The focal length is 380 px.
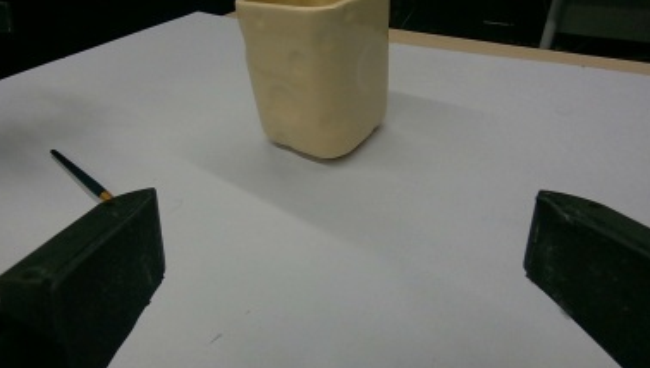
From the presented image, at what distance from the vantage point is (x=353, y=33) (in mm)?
225

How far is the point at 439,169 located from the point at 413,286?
0.329ft

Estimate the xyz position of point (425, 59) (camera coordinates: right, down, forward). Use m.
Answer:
(0.109, -0.136, 0.408)

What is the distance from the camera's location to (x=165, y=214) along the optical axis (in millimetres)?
250

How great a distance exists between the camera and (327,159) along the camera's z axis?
0.283m

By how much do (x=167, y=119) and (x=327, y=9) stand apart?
0.218 meters

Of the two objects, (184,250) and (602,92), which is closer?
(184,250)

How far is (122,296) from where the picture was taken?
71 mm

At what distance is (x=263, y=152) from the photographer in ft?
0.979

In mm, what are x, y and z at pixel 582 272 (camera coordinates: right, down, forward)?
(47, 16, 70)

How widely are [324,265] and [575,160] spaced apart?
0.187m

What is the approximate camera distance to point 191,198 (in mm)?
261

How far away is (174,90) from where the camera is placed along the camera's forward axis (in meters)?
0.405

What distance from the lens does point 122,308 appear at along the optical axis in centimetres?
7.1

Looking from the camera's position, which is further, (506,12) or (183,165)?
(506,12)

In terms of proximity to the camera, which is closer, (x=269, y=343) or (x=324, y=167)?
(x=269, y=343)

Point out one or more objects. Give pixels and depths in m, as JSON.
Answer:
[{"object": "cream square cup", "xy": [318, 62], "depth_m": 0.224}]

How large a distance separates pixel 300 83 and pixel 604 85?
10.97 inches
